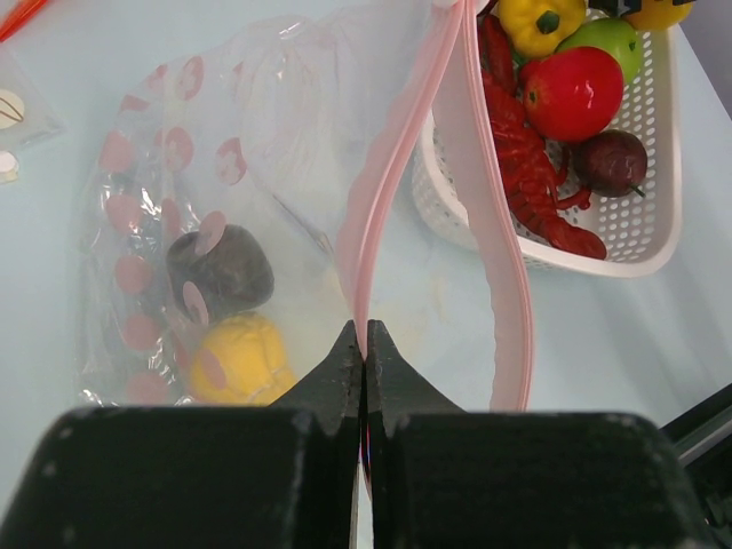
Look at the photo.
Can you tell how far the spot at (575, 66) is from the camera? Use millimetres. It's about 386 mm away.
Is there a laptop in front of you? No, I don't see a laptop.
Could you tell me how far apart the dark round fruit at (222, 268) and the basket at (641, 251) really are? Use millimetres. They're about 347 mm apart.
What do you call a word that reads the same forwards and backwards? A palindrome
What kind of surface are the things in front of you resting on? A plain, pale flat surface
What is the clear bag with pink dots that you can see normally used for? Holding and storing things
I need to know: is the spot at (344, 39) nearer the camera than the dark round fruit at (222, 268) is? True or false? false
Tell me: the basket at (641, 251) or the spot at (382, 416), which is nearer the camera? It looks like the spot at (382, 416) is nearer.
